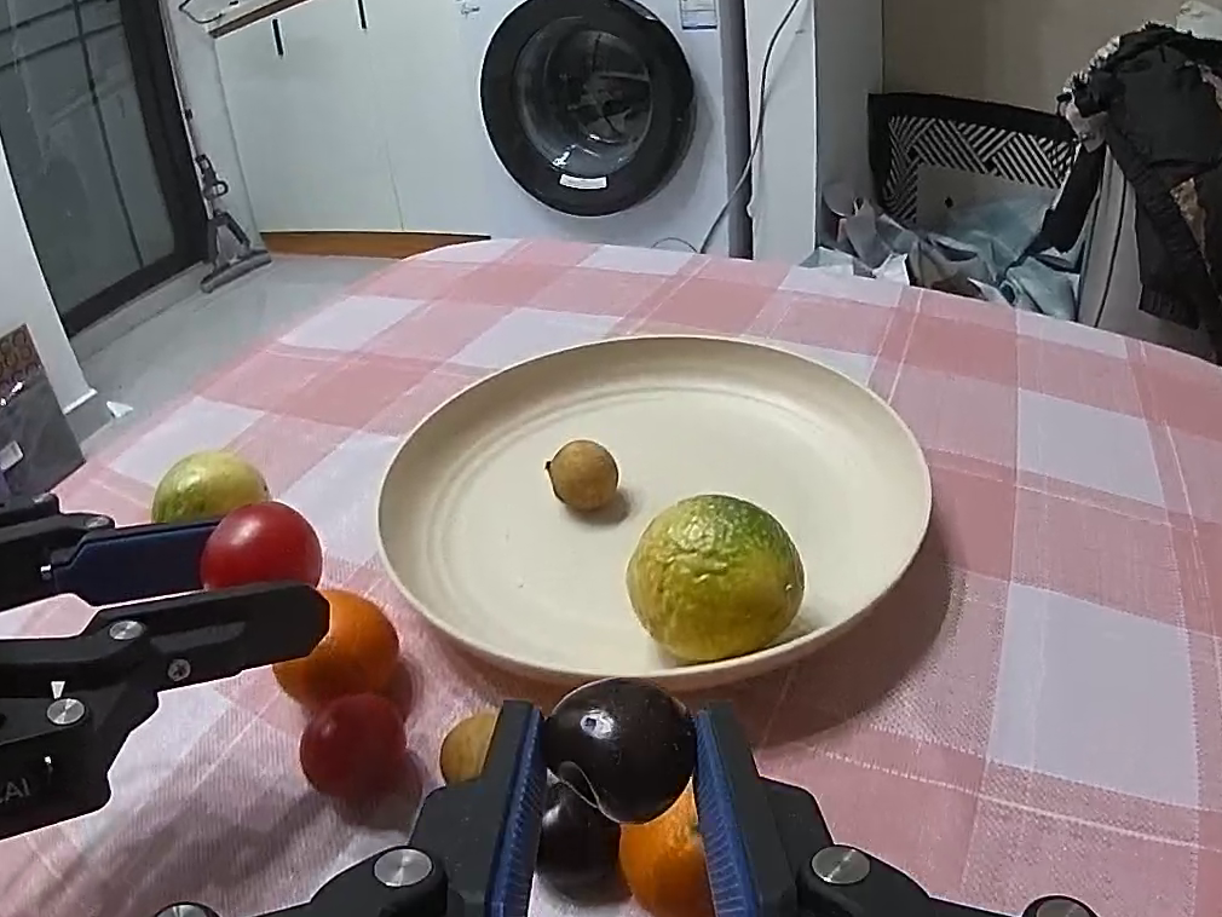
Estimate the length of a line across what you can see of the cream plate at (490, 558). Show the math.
True span ≈ 19.3 cm
Opposite edges: (378, 514), (928, 514)
Span in pixels = 928 − 378 = 550 px
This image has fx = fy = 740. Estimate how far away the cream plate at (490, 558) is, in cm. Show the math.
Depth = focal length × true span ÷ span in pixels = 740 × 19.3 ÷ 550 = 26.0 cm
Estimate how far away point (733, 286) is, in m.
0.452
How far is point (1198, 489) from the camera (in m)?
0.273
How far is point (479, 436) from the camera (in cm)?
31.6
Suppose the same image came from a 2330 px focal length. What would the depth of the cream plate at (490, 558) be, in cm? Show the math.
Depth = focal length × true span ÷ span in pixels = 2330 × 19.3 ÷ 550 = 81.8 cm
